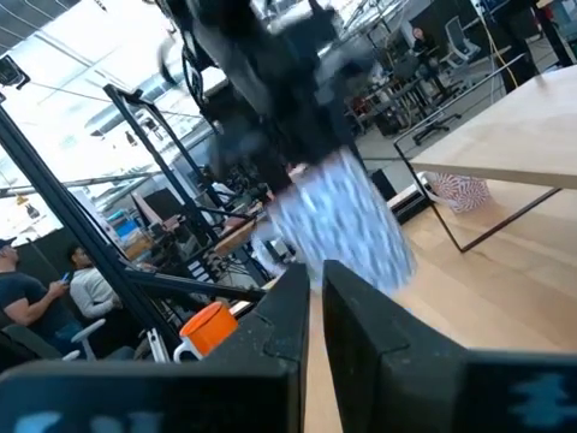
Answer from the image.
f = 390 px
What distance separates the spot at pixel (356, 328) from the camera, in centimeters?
7.4 cm
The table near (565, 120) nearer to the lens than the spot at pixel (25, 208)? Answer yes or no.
yes
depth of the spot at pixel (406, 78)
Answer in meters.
5.382 m
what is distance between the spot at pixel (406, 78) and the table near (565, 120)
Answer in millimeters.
5548 mm
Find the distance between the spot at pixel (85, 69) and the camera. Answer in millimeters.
3534 mm
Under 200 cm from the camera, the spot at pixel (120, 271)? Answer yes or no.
yes
